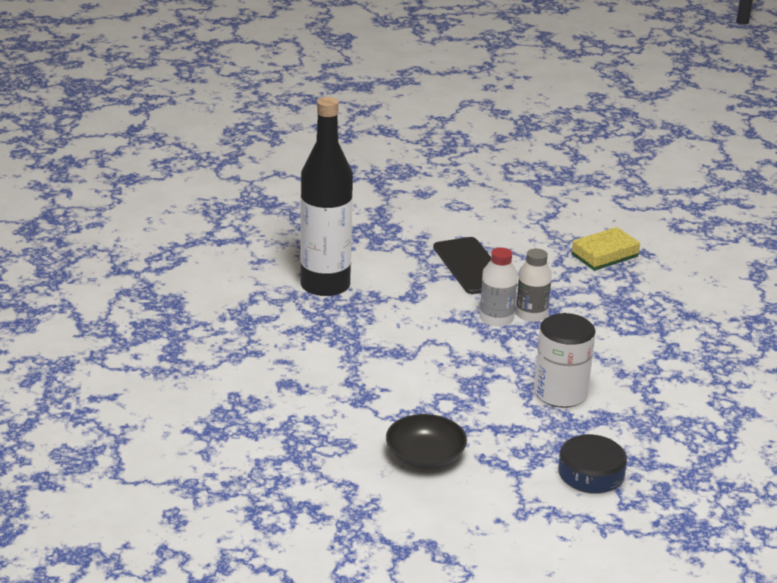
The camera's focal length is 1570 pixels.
the sponge at column 605, row 248 depth estimate: 2.45 meters.
which farther pixel column 681, row 277 or pixel column 402, row 63: Pixel column 402, row 63.
straight-line distance the bottle at column 326, row 209 to the sponge at column 605, row 248: 0.46 meters.
real distance pixel column 308, row 267 to the bowl at column 426, row 440: 0.40 meters.
point-to-point distance pixel column 22, row 265–pixel column 402, row 63: 0.99 meters.
